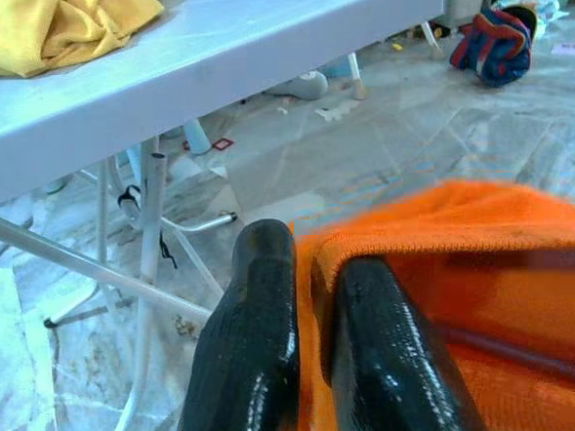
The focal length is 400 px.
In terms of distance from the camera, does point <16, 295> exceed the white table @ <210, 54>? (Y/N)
Y.
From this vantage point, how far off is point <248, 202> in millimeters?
1310
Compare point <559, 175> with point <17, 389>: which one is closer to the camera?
point <17, 389>
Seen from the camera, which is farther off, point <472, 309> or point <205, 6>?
point <205, 6>
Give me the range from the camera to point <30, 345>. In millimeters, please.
1014
